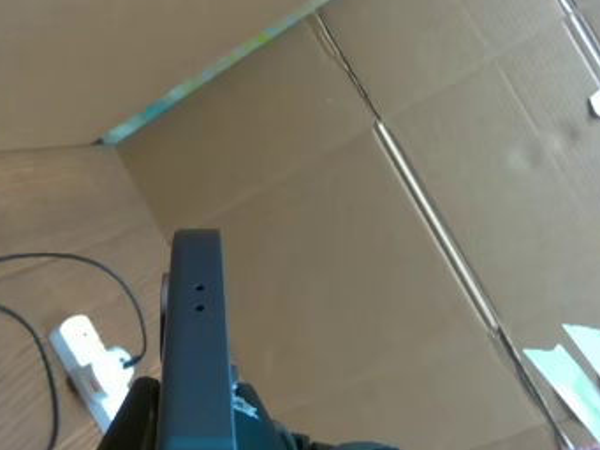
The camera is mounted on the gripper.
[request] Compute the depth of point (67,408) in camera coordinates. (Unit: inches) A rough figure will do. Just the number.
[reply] 26
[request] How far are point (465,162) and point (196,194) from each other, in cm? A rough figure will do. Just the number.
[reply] 46
